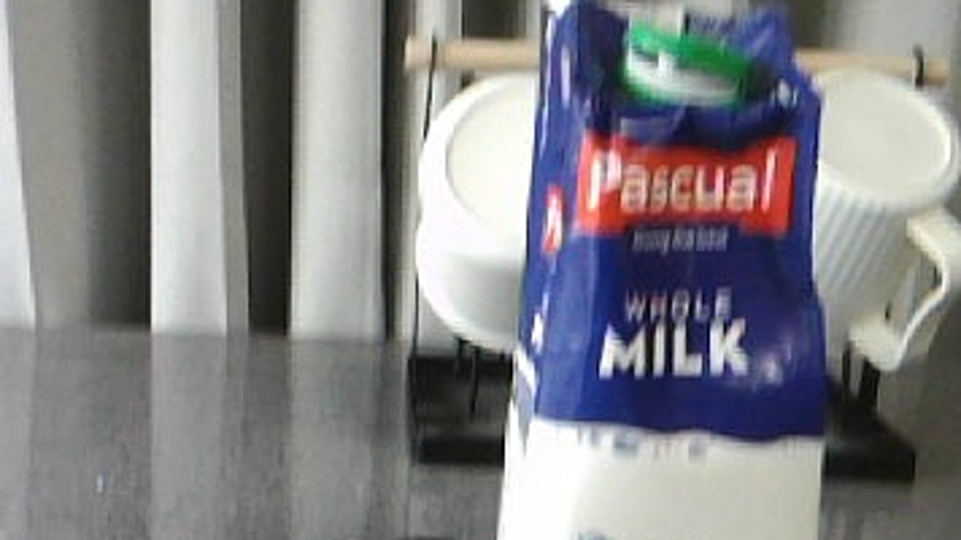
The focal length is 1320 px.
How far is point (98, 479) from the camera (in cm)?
55.5
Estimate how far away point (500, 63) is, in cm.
60.0
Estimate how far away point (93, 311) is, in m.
0.80
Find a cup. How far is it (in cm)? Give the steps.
Pixel: (892, 257)
Edge pixels: (896, 79), (896, 368)
Apparent size = 368 - 79 = 289 px
Actual size: about 12.2 cm
Depth = focal length * actual size / apparent size = 1320 * 12.2 / 289 = 55.7 cm
